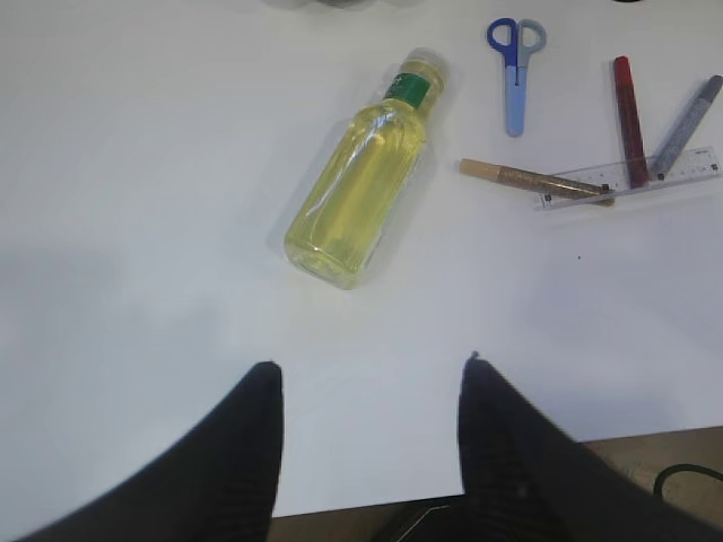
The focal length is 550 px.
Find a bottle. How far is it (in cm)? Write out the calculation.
Location: (334, 232)
Edges: (338, 145), (405, 181)
Apparent size = √((405 − 338)² + (181 − 145)²) = 76 px
True size ≈ 5.7 cm
Depth = focal length × true size ÷ apparent size = 550 × 5.7 ÷ 76 = 41.2 cm
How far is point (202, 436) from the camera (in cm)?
8.7
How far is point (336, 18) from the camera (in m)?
0.519
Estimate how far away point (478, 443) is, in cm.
10.3
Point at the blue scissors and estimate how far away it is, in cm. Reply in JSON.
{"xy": [515, 53], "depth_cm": 50.7}
